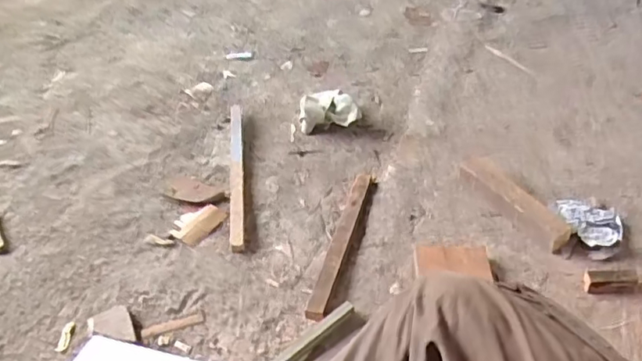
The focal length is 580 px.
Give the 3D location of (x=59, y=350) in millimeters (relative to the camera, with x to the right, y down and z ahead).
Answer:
(-407, 265, 917)

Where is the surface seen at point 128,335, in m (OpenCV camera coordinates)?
(-0.301, 0.243, 0.917)

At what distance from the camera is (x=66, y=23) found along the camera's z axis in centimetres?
182.2

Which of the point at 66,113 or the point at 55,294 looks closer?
the point at 55,294

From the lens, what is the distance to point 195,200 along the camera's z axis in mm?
1163

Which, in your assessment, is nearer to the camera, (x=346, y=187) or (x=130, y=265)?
(x=130, y=265)

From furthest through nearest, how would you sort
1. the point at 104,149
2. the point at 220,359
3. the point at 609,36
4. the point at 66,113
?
the point at 609,36 → the point at 66,113 → the point at 104,149 → the point at 220,359

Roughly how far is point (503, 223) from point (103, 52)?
4.021 feet

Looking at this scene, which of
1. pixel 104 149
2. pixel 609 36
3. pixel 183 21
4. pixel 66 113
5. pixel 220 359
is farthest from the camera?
pixel 183 21

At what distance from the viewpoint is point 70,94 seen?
1518 millimetres

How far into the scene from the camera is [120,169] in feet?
4.083

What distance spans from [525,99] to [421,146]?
13.29 inches

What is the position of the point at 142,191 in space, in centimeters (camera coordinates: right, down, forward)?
(-36.3, 2.3, 119.0)

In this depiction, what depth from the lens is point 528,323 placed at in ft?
1.577

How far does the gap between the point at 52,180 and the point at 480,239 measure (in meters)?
0.874

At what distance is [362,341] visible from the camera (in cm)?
56.9

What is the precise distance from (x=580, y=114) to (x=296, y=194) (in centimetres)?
69.4

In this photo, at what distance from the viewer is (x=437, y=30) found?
1.596 m

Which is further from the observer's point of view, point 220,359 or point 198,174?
point 198,174

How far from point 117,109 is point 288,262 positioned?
0.677m

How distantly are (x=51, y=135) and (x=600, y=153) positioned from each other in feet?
4.014

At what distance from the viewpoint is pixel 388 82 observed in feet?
4.713

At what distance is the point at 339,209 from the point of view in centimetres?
113.4
